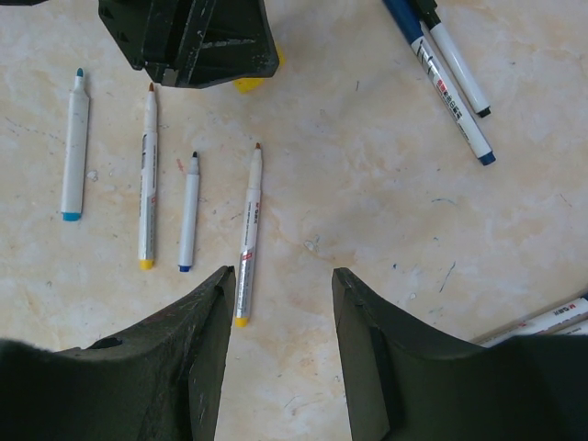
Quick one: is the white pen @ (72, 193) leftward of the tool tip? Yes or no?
yes
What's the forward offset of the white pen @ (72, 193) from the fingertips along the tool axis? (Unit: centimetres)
approximately 10.4 centimetres
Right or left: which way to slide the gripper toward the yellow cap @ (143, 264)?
left
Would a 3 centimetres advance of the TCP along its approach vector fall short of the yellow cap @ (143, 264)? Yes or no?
yes
